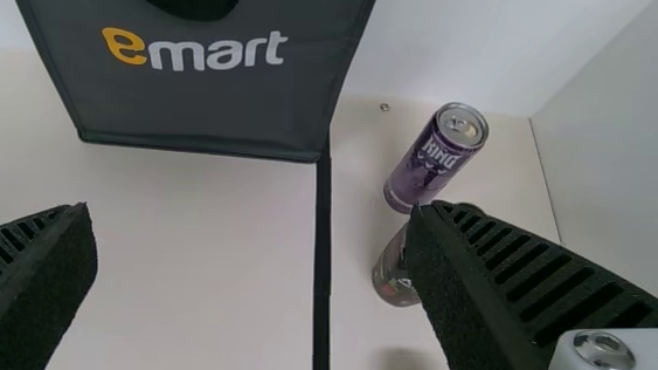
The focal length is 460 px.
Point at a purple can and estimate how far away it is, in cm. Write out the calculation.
Pixel: (456, 132)
Endpoints: (415, 140), (452, 176)
Size in the image = √((452 − 415)² + (176 − 140)²) = 52 px
Actual size ≈ 5.3 cm
Depth = focal length × actual size / size in the image = 460 × 5.3 / 52 = 46.9 cm
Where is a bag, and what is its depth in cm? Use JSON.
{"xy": [192, 27], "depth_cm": 35.5}
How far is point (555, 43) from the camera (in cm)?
55.8
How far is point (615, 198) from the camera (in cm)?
51.7
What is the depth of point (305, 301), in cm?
49.7
